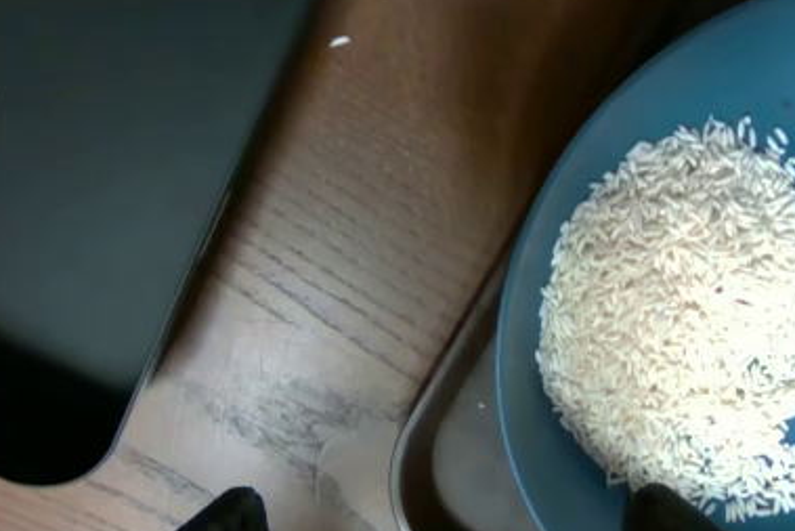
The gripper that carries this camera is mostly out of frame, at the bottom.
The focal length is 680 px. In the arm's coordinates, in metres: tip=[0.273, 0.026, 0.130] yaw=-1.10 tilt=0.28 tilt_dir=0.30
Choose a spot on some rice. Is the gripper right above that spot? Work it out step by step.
Rice: pixel (701, 290)
Going straight down, the gripper lands at: (425, 303)
Error right in the image ≈ 0.090 m
Error up in the image ≈ 0.007 m
Image right, in the arm's axes = (cos(yaw), sin(yaw)) = (cos(-1.10), sin(-1.10)) = (0.454, -0.891)
Image up, in the arm's axes = (-sin(yaw), cos(yaw)) = (0.891, 0.454)
Move = error right × image right + error up × image up = 0.090 × (0.454, -0.891) + 0.007 × (0.891, 0.454) = (0.047, -0.077) m
Goal = tip + move = (0.273, 0.026) + (0.047, -0.077) = (0.320, -0.051) m
Distance to move = √(0.047² + (-0.077)²) = 0.090 m
Lined up (within 0.02 m)? 0.090 ≥ 0.02, so no
